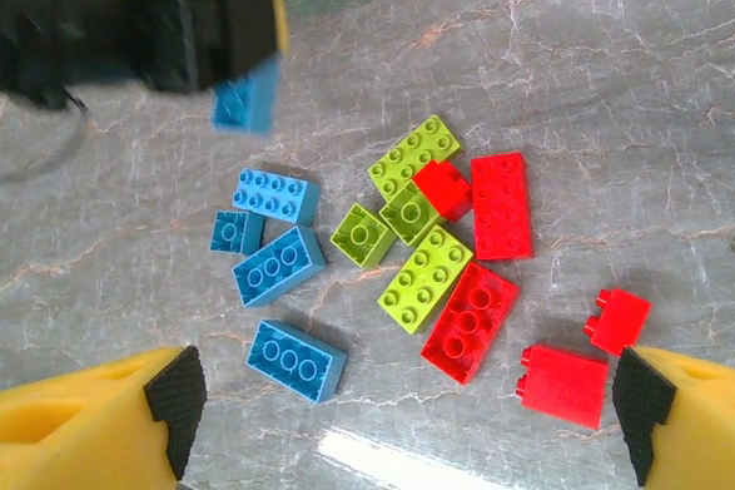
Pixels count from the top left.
From the gripper's fingertips, is the red lego seen at column 482, row 298 at most 9.2 cm away in a straight line? Answer in JSON.
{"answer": false}

In this photo, is the gripper on the left or the right side of the long blue brick seen at column 277, row 196? Answer in JSON.
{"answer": "right"}

in the photo, does the red lego seen at column 482, row 298 have to go down or up to get to the long blue brick seen at column 277, row 196? Answer in JSON.
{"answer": "up"}

